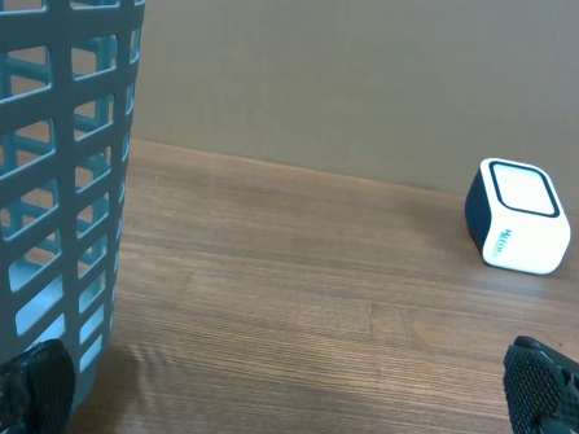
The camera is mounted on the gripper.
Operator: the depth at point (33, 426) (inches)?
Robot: around 3.2 inches
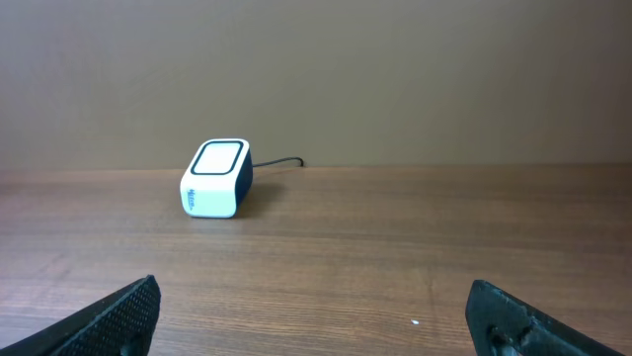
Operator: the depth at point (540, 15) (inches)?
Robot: around 19.0 inches
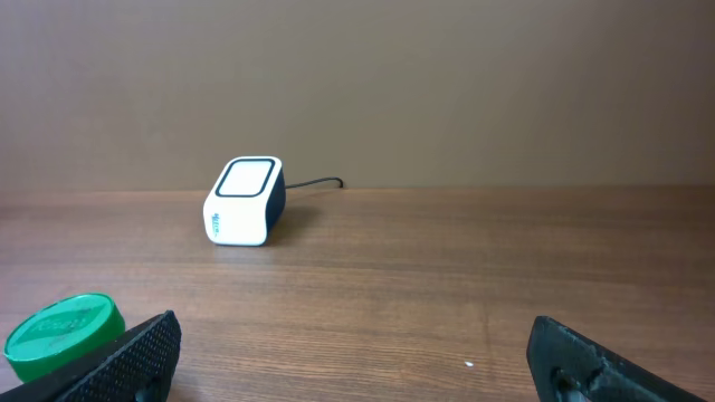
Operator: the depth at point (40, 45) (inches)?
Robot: around 23.7 inches
